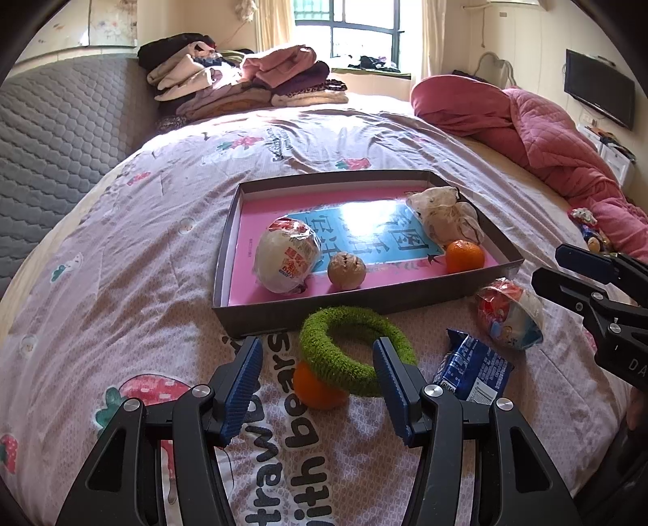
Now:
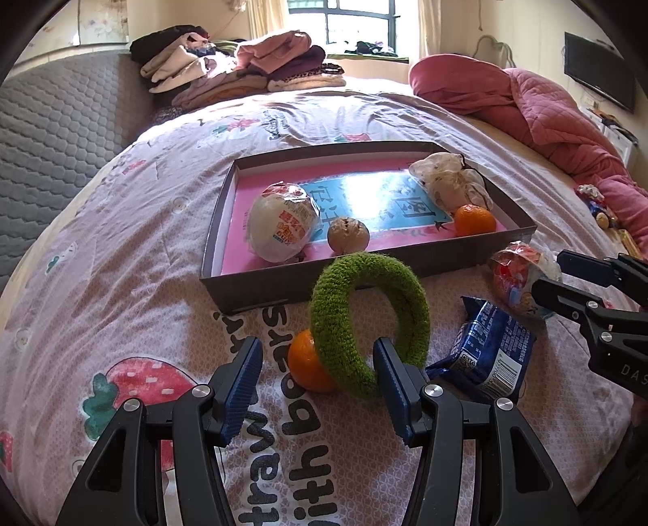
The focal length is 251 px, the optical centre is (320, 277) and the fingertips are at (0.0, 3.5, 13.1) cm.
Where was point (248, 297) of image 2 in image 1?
[254, 324]
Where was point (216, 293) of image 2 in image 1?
[224, 319]
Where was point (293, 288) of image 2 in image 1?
[296, 318]
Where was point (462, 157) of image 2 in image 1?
[457, 190]
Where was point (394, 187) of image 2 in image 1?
[391, 218]
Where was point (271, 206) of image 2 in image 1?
[278, 242]
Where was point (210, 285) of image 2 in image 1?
[220, 312]
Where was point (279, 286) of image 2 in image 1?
[283, 315]
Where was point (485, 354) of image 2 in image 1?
[464, 382]
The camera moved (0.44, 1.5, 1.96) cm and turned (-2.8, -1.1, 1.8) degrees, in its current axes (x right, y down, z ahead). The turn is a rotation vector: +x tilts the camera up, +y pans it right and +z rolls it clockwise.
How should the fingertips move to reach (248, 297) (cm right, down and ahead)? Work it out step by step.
Same point in image 1: (254, 324)
Lens distortion: too large to triangulate
Depth ≈ 16.6 cm
Right of the camera ≈ -4.9 cm
Down from the camera ≈ 1.4 cm
Offset = (right, down, depth) - fingertips = (-4.9, 1.4, 16.6) - (0.0, 3.5, 13.1) = (-4.9, -2.1, 3.5) cm
Would closing now pinch that exact spot? no
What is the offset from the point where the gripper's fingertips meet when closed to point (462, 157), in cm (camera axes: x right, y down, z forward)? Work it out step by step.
Same point in image 1: (457, 190)
Lens distortion: too large to triangulate
Depth ≈ 23.8 cm
Right of the camera ≈ 17.0 cm
Down from the camera ≈ -14.3 cm
Offset = (right, down, depth) - fingertips = (17.0, -14.3, 23.8) - (0.0, 3.5, 13.1) = (17.0, -17.8, 10.7) cm
Would closing now pinch that exact spot? no
